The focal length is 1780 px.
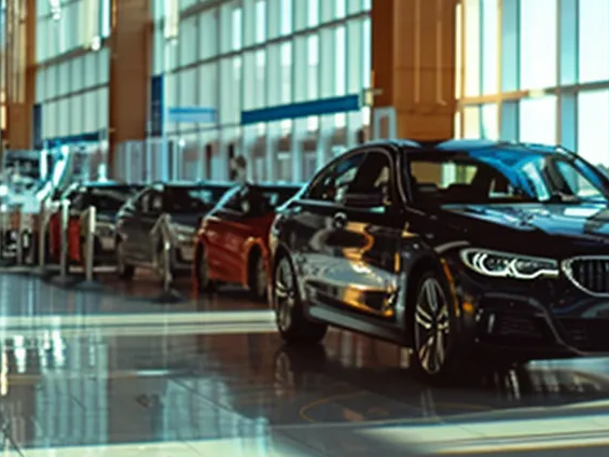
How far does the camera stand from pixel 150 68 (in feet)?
125

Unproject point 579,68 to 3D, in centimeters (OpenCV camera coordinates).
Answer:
(308, -180, 1977)

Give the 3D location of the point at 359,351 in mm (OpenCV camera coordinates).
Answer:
(366, 817, 11825)

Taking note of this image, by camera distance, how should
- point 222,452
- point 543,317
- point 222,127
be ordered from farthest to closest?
1. point 222,127
2. point 543,317
3. point 222,452

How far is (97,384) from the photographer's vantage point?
32.5 feet

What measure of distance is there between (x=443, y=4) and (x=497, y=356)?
47.0 ft

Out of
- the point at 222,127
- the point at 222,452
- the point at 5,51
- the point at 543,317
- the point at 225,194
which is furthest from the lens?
the point at 5,51

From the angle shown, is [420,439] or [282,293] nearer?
[420,439]

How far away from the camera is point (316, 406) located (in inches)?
343

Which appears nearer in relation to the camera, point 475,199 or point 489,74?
point 475,199

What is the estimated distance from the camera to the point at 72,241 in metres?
24.5

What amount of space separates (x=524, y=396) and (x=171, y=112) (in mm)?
21584

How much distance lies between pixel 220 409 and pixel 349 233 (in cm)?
241

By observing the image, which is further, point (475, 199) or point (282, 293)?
point (282, 293)

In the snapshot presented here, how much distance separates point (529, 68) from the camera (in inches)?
831

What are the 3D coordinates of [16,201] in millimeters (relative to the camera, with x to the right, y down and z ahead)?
(-4491, -437, 28618)

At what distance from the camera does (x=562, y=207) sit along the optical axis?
9.95 meters

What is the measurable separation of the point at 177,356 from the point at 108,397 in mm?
2305

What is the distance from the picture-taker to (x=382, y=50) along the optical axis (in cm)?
2328

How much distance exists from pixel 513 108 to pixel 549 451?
1467 centimetres

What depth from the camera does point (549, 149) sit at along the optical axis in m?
11.0

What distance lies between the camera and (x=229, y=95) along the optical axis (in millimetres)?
33770

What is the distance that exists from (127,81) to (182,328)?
2446 cm
